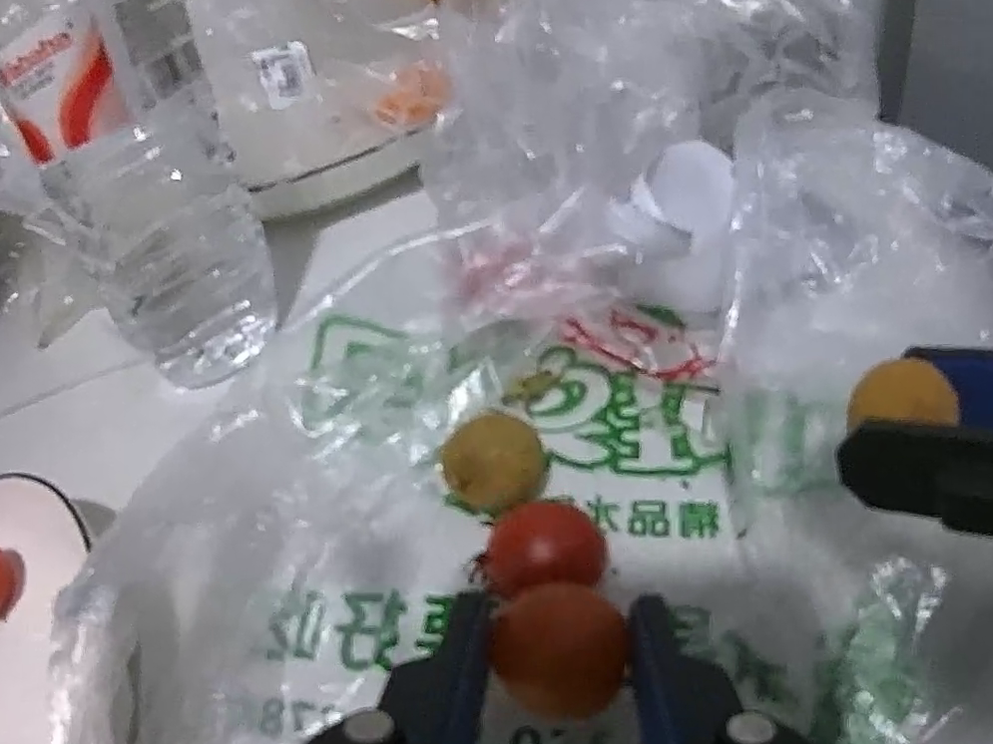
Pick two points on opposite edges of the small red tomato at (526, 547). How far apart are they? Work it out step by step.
Actual size ≈ 2.7 cm
Opposite edges: (484, 554), (603, 537)
Size in the image = √((603 − 484)² + (554 − 537)²) = 120 px
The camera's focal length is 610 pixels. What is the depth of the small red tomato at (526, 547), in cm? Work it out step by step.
Distance = focal length × actual size ÷ size in the image = 610 × 2.7 ÷ 120 = 13.7 cm
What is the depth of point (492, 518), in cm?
16.7
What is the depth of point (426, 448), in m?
0.170
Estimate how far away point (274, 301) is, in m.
0.225
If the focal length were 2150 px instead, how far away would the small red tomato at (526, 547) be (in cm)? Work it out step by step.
Distance = focal length × actual size ÷ size in the image = 2150 × 2.7 ÷ 120 = 48.4 cm
